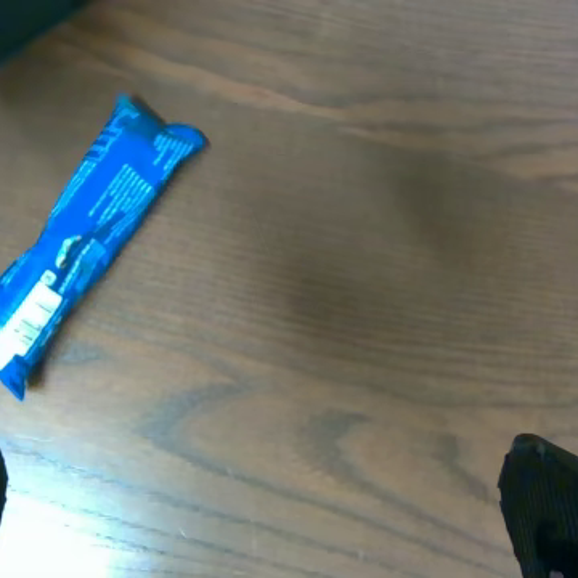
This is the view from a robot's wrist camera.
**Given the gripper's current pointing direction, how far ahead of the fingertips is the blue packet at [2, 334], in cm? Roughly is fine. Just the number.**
16

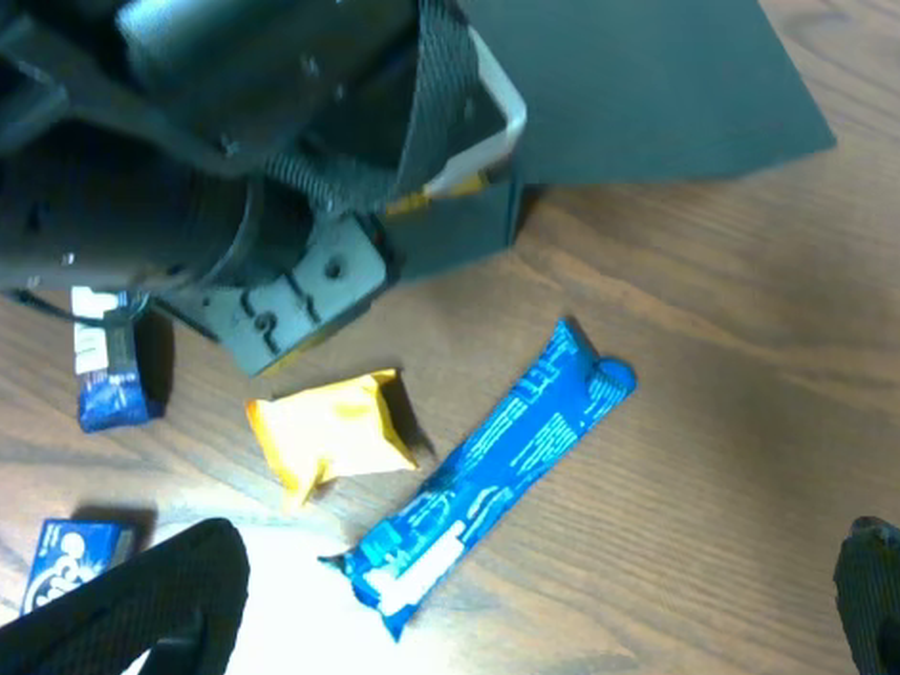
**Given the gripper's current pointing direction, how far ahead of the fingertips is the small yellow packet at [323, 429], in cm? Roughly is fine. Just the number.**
20

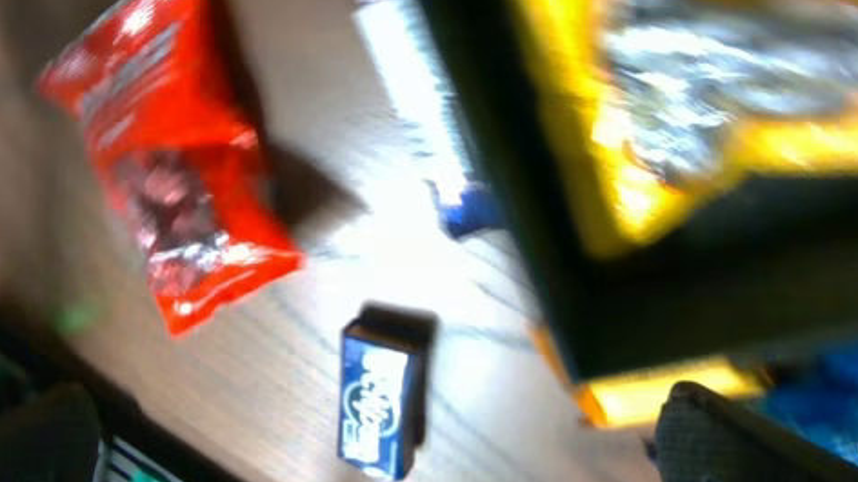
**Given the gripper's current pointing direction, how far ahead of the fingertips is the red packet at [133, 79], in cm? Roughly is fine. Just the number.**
21

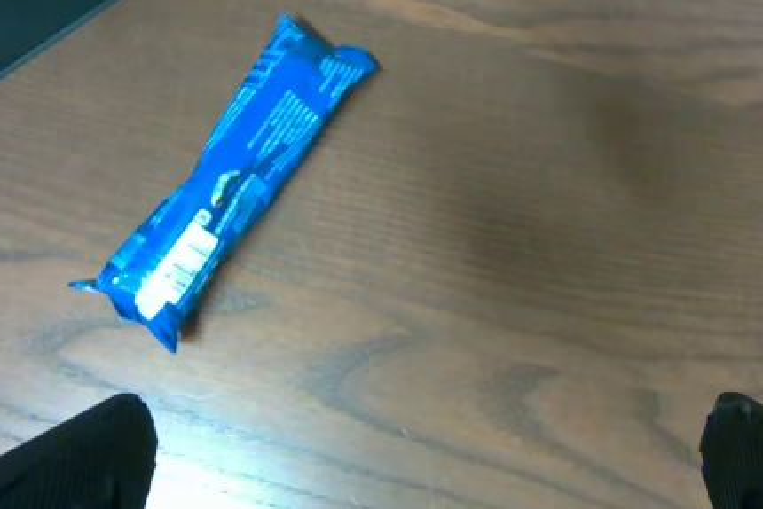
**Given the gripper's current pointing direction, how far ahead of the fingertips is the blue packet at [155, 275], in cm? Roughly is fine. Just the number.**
16

